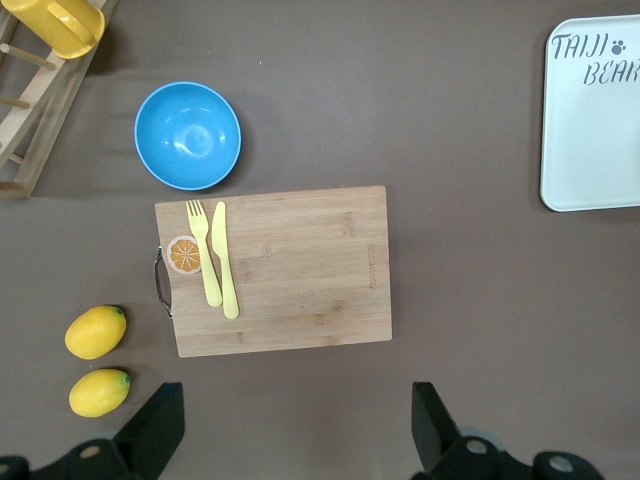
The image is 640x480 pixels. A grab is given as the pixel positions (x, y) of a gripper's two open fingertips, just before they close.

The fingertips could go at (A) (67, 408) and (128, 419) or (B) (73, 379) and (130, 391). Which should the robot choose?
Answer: B

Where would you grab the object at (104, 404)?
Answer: [[78, 371], [125, 407]]

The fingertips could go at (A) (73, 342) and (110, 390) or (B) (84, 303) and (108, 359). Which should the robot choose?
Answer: B

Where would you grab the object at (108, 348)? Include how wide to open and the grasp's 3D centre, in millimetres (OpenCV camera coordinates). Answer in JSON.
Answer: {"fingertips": [[79, 307], [119, 351]], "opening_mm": 85, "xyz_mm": [-323, 124, 556]}

